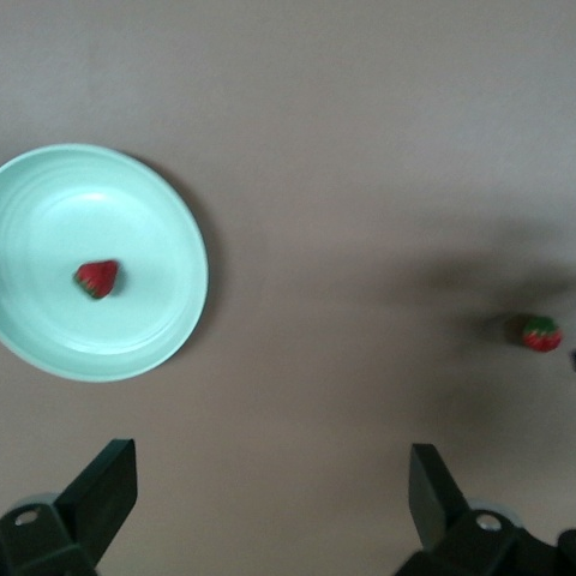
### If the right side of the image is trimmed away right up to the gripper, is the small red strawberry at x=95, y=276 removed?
no

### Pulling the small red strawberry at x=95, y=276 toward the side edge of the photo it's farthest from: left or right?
right

